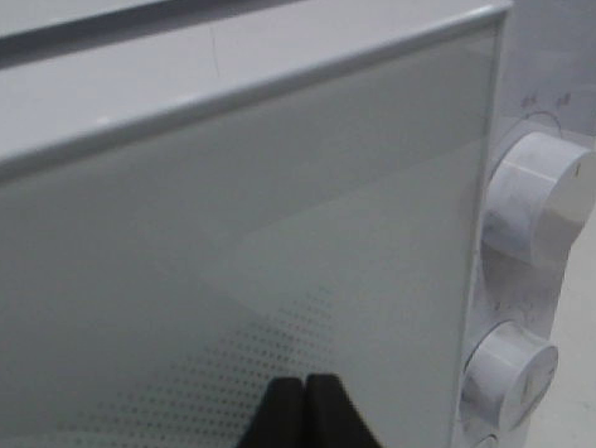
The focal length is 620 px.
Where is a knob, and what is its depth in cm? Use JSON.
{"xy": [546, 179], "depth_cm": 18.0}
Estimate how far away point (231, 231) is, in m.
0.102
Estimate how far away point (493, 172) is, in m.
0.188
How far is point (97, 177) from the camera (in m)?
0.083
